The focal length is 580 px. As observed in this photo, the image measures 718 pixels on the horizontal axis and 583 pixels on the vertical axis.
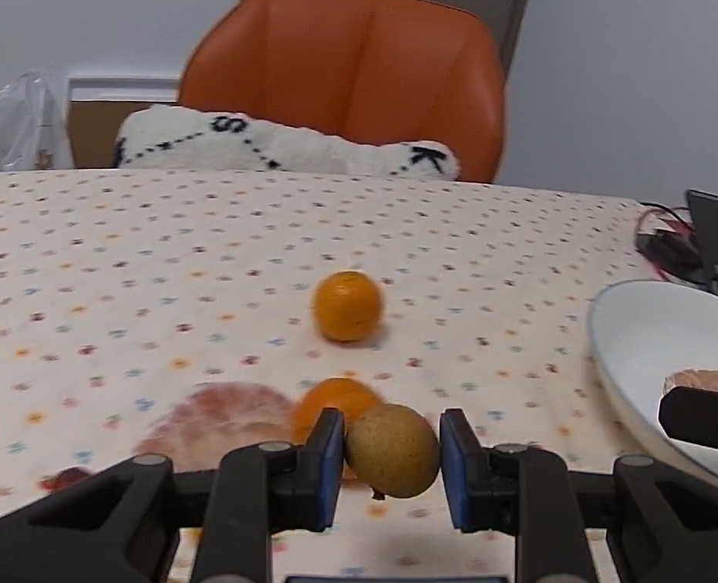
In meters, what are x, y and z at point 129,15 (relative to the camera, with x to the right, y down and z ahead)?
(-0.665, -0.779, 1.406)

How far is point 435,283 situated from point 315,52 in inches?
21.77

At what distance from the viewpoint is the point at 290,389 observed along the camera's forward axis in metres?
0.284

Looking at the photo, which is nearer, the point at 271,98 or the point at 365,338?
the point at 365,338

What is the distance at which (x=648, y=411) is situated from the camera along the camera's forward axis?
0.983 feet

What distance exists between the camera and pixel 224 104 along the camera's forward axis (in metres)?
0.788

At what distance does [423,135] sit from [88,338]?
0.609 m

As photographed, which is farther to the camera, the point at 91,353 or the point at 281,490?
the point at 91,353

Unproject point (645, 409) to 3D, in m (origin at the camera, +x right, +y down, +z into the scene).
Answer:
(0.166, 0.069, 0.300)

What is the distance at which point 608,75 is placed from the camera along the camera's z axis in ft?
4.299

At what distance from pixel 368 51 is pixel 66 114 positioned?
3.511 ft

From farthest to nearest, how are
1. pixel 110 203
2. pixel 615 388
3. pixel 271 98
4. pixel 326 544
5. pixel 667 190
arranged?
pixel 667 190 → pixel 271 98 → pixel 110 203 → pixel 615 388 → pixel 326 544

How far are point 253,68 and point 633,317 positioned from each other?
0.656 m

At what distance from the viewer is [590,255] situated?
471mm

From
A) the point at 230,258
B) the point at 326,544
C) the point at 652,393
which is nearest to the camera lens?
the point at 326,544

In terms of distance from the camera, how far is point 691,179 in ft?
3.525

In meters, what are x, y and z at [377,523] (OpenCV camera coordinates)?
(0.007, 0.096, 0.224)

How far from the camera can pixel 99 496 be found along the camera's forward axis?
87mm

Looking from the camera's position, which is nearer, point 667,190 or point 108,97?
point 667,190

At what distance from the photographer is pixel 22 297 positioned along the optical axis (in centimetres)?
30.2

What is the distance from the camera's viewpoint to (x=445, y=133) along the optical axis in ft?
2.520

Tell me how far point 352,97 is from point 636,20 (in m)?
0.865

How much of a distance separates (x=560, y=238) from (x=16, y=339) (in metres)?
0.436
